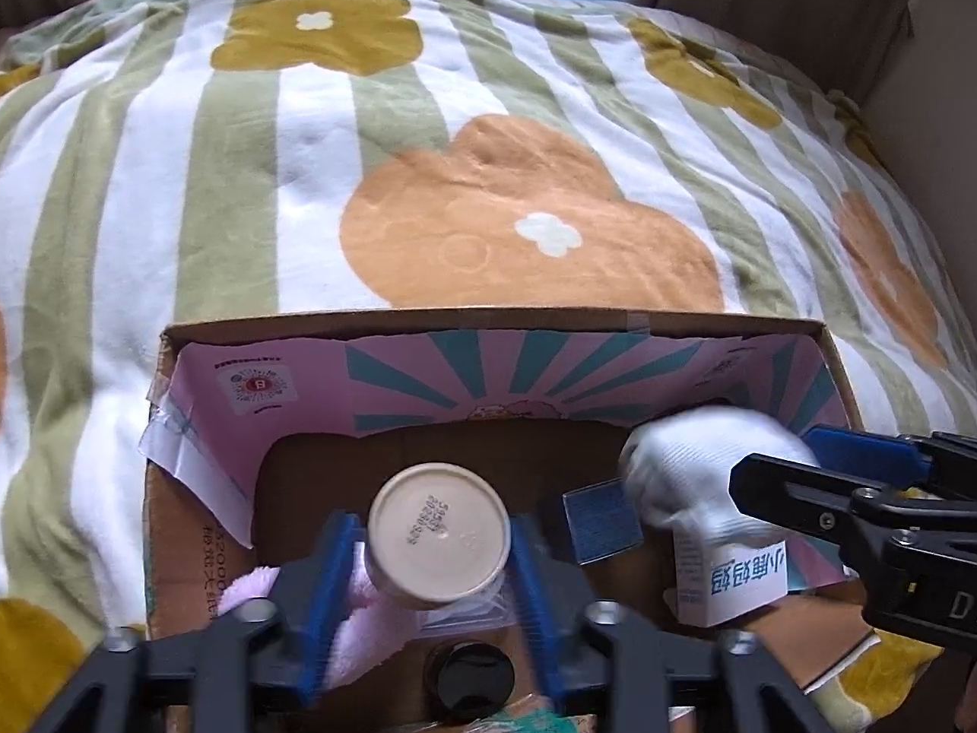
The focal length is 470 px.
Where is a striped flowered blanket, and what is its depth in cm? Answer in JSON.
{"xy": [356, 168], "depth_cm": 32.5}
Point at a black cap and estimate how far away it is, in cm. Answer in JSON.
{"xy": [469, 683], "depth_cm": 17.9}
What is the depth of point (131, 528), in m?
0.205
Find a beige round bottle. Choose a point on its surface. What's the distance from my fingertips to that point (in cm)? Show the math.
Where the fingertips would meet: at (431, 529), depth ≈ 13.1 cm
Beige round bottle: at (439, 531), depth ≈ 10.3 cm
Ahead = object depth − fingertip depth = 10.3 − 13.1 = -2.8 cm
Right of the fingertips ≈ 0.2 cm
Down from the fingertips ≈ -0.7 cm
Total distance = √(ahead² + right² + down²) = √((-2.8)² + 0.2² + (-0.7)²) = 2.9 cm
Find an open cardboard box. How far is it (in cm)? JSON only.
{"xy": [492, 325], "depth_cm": 16.4}
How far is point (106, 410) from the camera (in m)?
0.244
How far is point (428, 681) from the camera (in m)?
0.188
